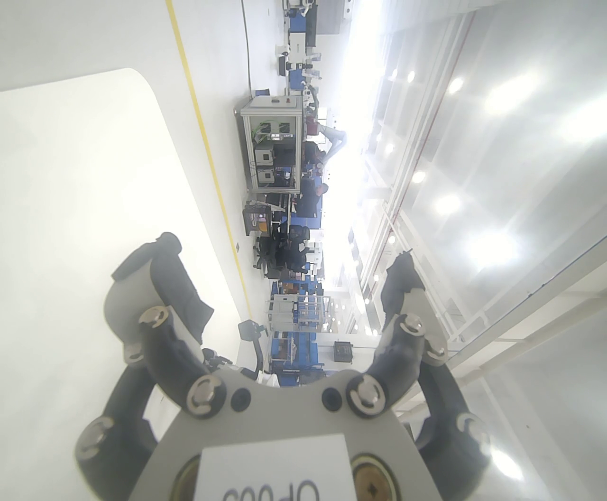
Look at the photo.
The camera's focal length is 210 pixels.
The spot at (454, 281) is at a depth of 4.99 metres.
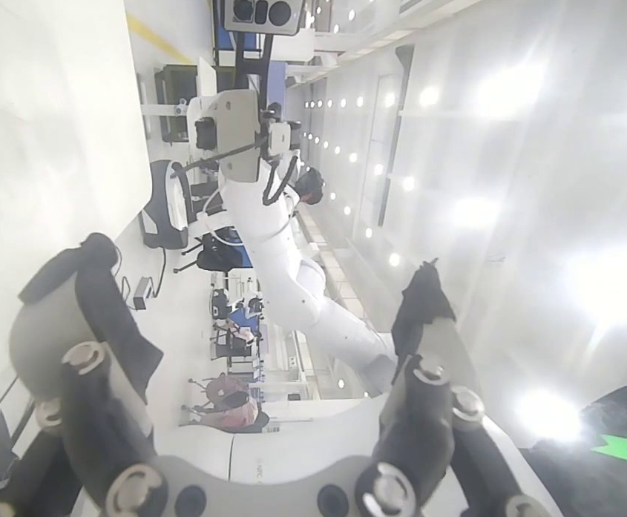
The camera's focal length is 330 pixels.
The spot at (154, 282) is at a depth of 2.76 metres.
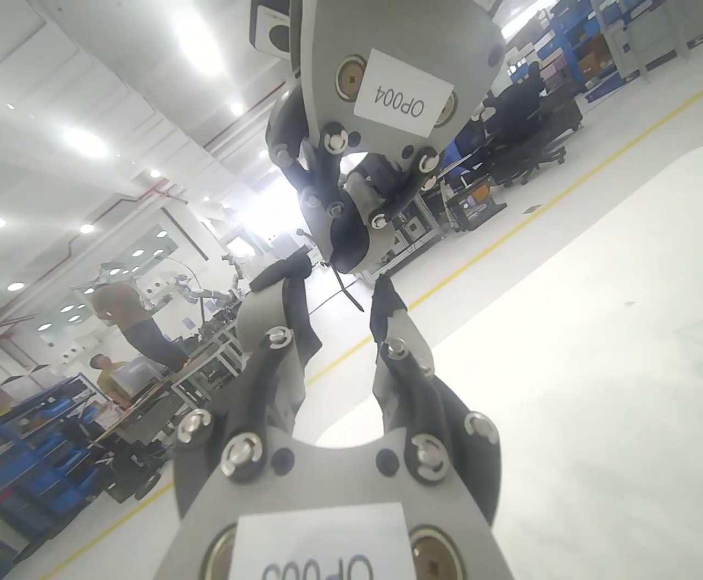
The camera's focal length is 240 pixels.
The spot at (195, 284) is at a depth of 3.91 metres.
